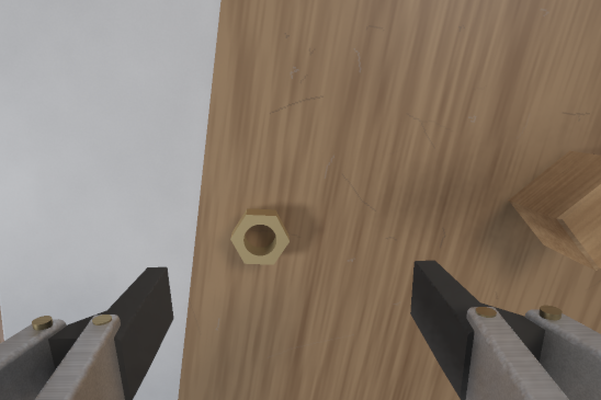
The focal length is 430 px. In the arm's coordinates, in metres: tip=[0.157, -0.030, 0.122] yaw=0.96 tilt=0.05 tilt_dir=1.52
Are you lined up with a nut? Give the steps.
Nut: pixel (253, 251)
Spot straight below the gripper: (282, 233)
Gap right in the image ≈ -0.015 m
Gap up in the image ≈ -0.010 m
Image right, in the arm's axes = (cos(yaw), sin(yaw)) = (cos(0.96), sin(0.96)) = (0.574, 0.819)
Image up, in the arm's axes = (-sin(yaw), cos(yaw)) = (-0.819, 0.574)
Move = gap right * image right + gap up * image up = -0.015 * (0.574, 0.819) + (-0.010) * (-0.819, 0.574) = (0.000, -0.018) m
Goal = tip + move = (0.157, -0.030) + (0.000, -0.018) = (0.157, -0.048) m
Length of the move = sqrt(0.000^2 + (-0.018)^2) = 0.018 m
Lined up (within 0.02 m)? 0.018 < 0.02, so yes
